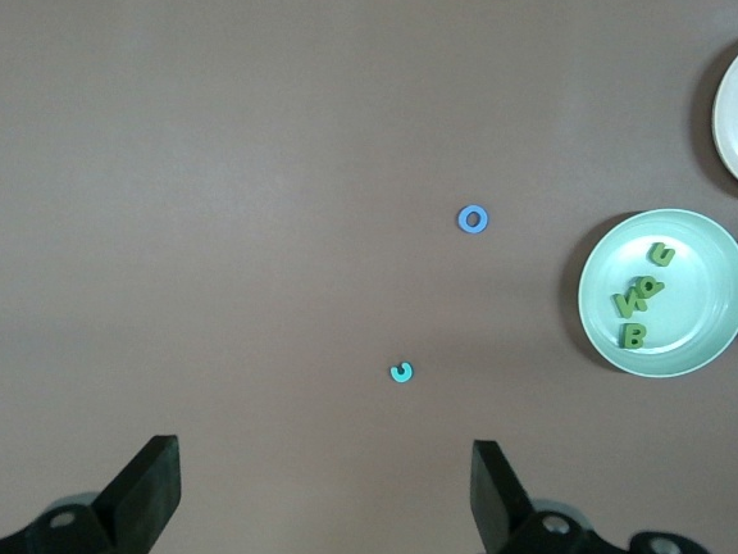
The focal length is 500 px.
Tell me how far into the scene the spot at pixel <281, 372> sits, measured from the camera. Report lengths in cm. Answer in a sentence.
The range from the camera to the spot at pixel <281, 372> is 61.3cm.
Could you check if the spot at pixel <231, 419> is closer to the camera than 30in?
yep
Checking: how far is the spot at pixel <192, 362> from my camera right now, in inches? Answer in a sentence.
From the viewpoint of this photo, the spot at pixel <192, 362> is 24.1in away.
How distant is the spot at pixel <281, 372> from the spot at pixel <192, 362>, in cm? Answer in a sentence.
The distance from the spot at pixel <192, 362> to the spot at pixel <281, 372> is 11.1cm.
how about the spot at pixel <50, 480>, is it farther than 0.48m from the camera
yep
